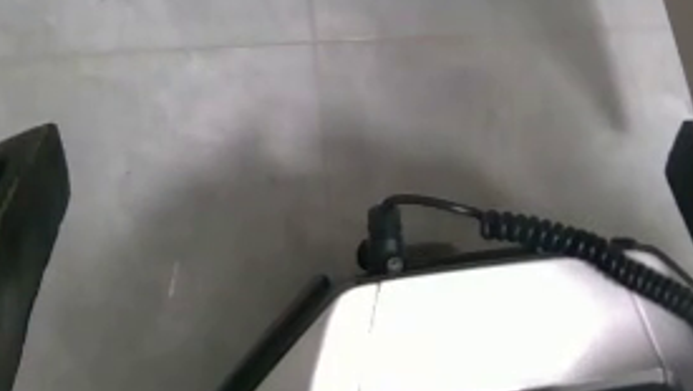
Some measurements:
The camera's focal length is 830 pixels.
Is point (585, 64) more distant from the camera than 2000 mm?
no
Has point (238, 89) got more than 350 mm of space between it and the camera?
yes
What distance separates point (175, 6) from the camera? Use millimetres. No need to be exact. Digits only.
762
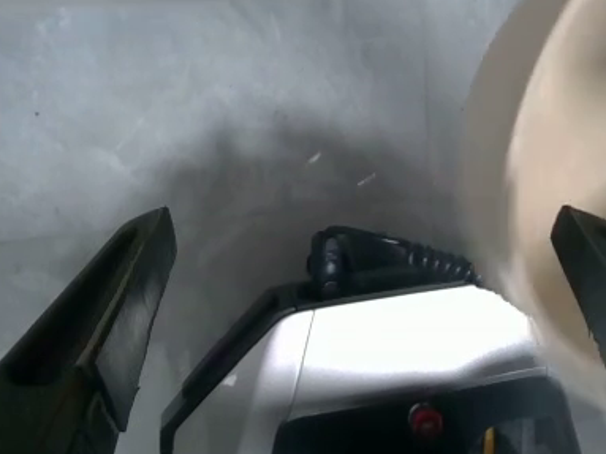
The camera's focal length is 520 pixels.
Is point (412, 83) more distant from the camera than 820 mm?
no
Has point (299, 351) got more than 190 mm of space between it and the camera?
yes
What distance separates point (451, 310) from the camera? Use millimetres. No need to be exact. Digits only.
420
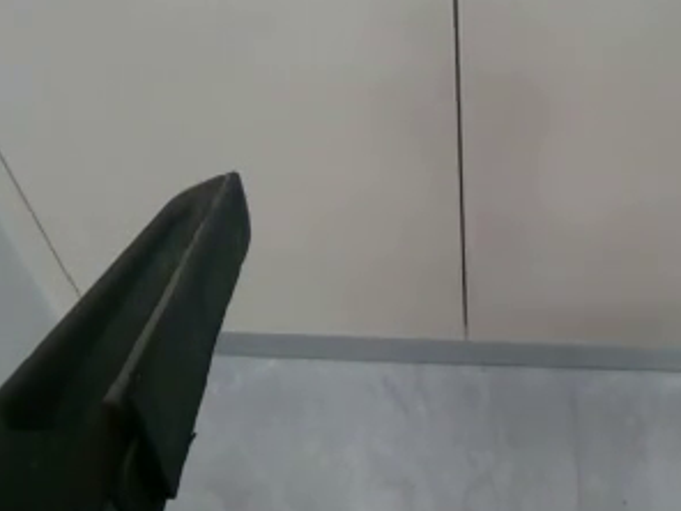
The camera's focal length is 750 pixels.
Is point (601, 162) more distant from the camera than 1200 mm?
no
Has point (424, 222) got more than 2000 mm of space between it and the camera?
no
What distance separates point (532, 440) from the camera? Use millimetres. No need to be exact. Digits only.
804
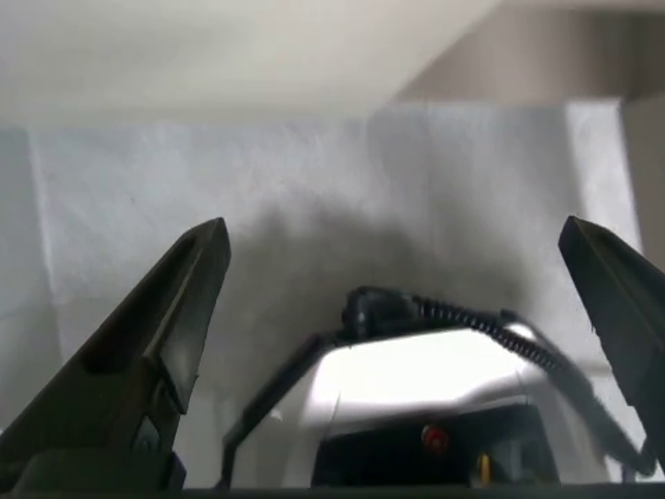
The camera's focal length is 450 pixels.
Is point (535, 470) more distant from the camera than 700 mm?
no
Has point (509, 474) got more than 900 mm of space between it and the camera?
no
What distance separates point (49, 355) from the camera? Use millimetres. No need to be exact. Digits only.
632
